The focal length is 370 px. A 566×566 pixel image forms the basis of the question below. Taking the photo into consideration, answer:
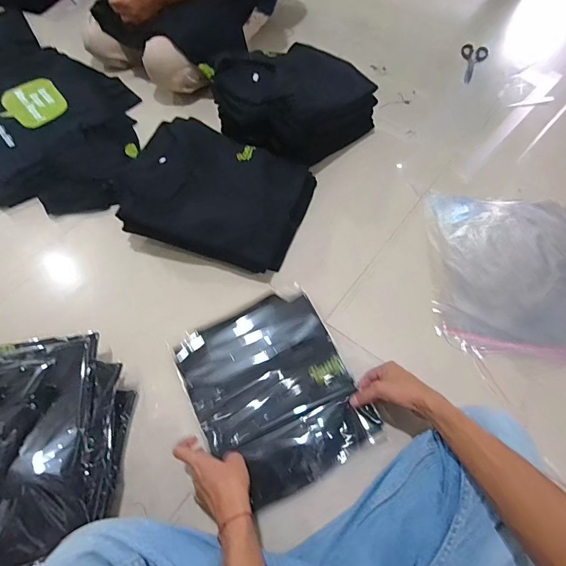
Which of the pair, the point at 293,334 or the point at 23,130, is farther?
the point at 23,130

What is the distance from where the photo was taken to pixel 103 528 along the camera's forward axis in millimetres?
417

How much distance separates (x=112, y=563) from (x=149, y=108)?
3.590 feet

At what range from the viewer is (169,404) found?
64.5 centimetres

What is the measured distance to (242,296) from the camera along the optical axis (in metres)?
0.741

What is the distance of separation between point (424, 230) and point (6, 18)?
166.6 cm

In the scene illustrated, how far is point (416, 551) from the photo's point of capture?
46.0 centimetres

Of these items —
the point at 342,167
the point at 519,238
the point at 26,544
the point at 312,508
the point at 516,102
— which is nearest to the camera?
the point at 26,544

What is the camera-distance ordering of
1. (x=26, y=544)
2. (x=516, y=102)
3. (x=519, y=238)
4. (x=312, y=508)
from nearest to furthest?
(x=26, y=544), (x=312, y=508), (x=519, y=238), (x=516, y=102)

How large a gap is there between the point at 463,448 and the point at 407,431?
0.549 feet

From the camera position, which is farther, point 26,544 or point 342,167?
point 342,167

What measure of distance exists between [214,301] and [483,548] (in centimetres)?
55.4

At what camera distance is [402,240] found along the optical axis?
82.7 centimetres

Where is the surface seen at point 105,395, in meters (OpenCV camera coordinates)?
(-0.277, 0.176, 0.584)

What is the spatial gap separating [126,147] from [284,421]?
31.73 inches

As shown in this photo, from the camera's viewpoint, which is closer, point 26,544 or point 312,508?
point 26,544

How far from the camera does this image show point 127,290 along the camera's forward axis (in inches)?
30.05

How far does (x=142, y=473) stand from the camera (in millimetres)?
600

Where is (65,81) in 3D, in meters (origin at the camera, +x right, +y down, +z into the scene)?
(-0.657, -0.608, 1.122)

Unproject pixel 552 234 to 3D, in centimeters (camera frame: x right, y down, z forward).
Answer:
(58.3, -10.4, 78.7)

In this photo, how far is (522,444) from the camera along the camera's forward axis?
50.2cm

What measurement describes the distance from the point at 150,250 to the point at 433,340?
615 millimetres

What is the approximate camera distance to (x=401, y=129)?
99.9 cm
